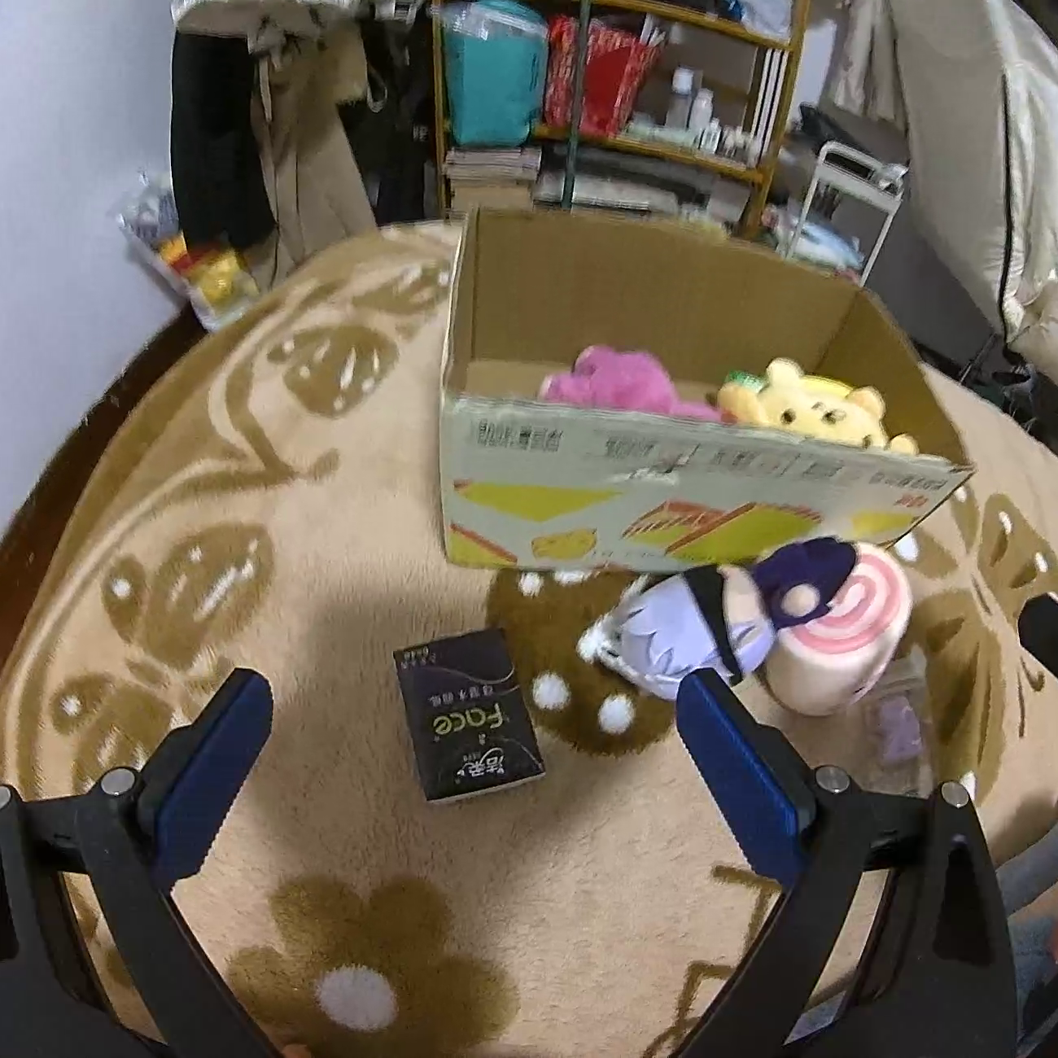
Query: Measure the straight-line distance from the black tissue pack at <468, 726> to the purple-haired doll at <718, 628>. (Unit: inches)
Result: Looks like 4.0 in.
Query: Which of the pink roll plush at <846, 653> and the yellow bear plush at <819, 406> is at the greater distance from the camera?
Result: The yellow bear plush lies farther out.
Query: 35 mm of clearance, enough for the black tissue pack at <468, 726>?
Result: no
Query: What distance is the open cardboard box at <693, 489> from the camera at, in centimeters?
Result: The open cardboard box at <693, 489> sits about 17.1 cm away.
